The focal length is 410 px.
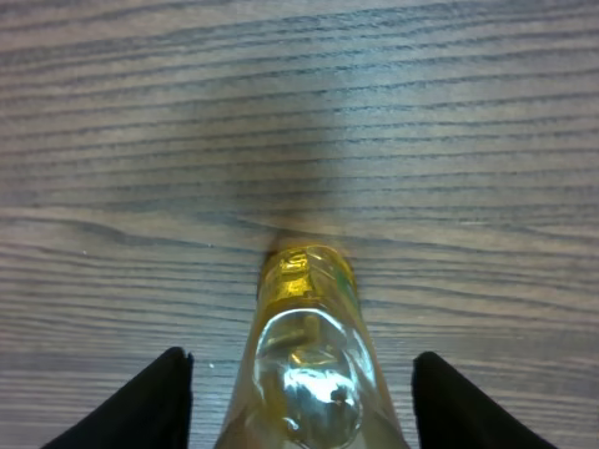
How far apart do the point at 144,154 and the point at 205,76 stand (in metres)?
0.04

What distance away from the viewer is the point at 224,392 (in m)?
0.20

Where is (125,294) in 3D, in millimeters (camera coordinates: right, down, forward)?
(-82, 33, 195)

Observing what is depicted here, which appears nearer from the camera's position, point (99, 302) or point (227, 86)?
point (227, 86)

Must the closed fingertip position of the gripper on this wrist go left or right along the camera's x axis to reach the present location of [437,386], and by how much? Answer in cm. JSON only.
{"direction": "right", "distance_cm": 2.4}

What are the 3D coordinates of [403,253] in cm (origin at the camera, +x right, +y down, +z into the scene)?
(4.9, 1.4, 19.0)

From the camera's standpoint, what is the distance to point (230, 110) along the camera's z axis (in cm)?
17.7

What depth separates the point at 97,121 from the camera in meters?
0.18

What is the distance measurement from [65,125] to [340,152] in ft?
0.40

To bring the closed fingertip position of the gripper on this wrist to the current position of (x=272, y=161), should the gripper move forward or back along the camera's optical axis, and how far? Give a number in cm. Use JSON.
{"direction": "forward", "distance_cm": 8.6}

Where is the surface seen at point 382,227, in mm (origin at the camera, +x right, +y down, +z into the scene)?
(39, 1, 187)

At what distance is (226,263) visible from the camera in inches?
7.53

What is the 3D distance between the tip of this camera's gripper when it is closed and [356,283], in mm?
100

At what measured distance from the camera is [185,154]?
181 mm

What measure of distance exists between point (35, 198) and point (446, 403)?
0.19 m

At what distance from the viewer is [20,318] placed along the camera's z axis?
0.647ft

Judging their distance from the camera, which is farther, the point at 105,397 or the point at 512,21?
the point at 105,397

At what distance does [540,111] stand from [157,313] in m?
0.20

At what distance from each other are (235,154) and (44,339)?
0.13 m

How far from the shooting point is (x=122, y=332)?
19.9 centimetres

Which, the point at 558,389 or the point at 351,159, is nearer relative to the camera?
the point at 351,159

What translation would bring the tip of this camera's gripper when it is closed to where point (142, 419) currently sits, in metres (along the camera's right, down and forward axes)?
(-0.030, -0.001, -0.025)

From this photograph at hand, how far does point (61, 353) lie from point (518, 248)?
0.745 feet

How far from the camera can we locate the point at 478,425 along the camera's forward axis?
0.199 feet

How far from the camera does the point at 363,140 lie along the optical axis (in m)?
0.18
